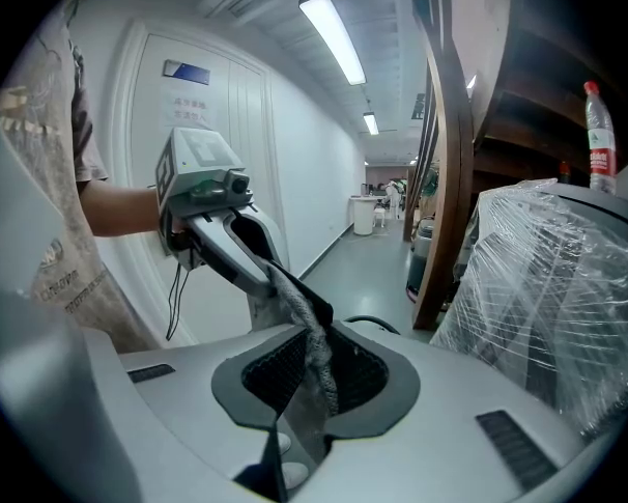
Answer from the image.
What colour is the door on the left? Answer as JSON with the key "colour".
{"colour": "white"}

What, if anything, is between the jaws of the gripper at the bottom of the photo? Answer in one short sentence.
A grey cloth is between the gripper's jaws.

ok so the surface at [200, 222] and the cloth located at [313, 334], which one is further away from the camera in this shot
surface at [200, 222]

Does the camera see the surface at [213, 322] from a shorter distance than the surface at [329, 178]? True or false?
true

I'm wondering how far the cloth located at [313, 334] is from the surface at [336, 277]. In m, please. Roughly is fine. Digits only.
1.7

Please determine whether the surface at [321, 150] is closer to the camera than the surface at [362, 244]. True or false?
true

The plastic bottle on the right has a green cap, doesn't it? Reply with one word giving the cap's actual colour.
Red

